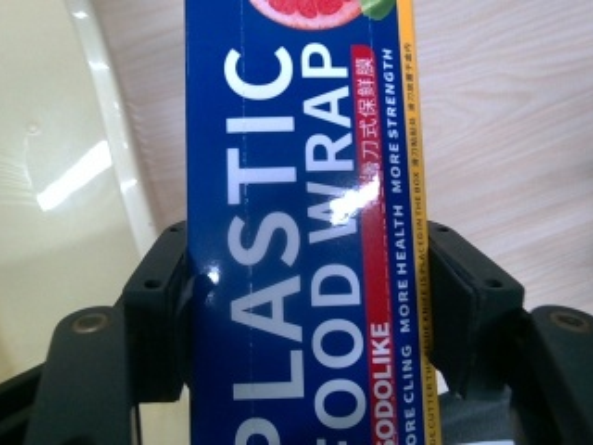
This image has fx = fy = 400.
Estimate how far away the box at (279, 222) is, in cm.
8.6
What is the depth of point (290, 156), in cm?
8.8
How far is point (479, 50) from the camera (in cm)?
35.5
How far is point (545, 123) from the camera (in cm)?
37.3
